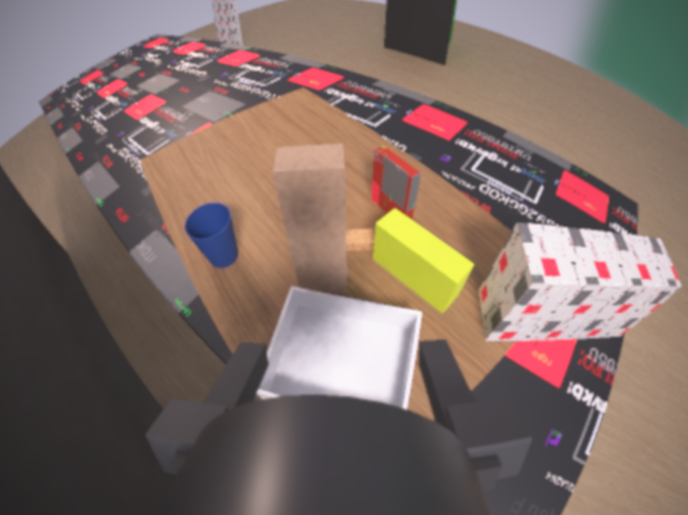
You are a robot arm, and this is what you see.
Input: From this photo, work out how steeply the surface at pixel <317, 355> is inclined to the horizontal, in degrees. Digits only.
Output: 0
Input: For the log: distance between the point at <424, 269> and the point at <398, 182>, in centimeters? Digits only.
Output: 11.8
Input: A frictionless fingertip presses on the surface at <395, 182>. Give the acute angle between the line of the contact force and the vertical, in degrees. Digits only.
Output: 90
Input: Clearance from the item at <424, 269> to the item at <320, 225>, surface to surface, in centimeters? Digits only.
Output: 3.8
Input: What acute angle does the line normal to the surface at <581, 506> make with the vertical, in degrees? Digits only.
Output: 0
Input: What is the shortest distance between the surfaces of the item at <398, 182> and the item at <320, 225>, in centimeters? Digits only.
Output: 10.1
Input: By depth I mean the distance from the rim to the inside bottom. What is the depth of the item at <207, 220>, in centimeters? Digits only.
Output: 6.7
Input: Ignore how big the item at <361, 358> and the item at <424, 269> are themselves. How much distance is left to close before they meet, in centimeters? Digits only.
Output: 3.6
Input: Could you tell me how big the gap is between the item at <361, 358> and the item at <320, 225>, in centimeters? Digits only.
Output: 1.3
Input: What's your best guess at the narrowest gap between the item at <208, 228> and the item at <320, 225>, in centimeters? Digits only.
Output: 8.1
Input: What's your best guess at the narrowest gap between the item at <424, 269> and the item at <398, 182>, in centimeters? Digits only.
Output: 3.4
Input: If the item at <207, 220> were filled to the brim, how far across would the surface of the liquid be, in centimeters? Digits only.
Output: 5.6
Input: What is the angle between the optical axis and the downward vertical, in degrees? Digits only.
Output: 36
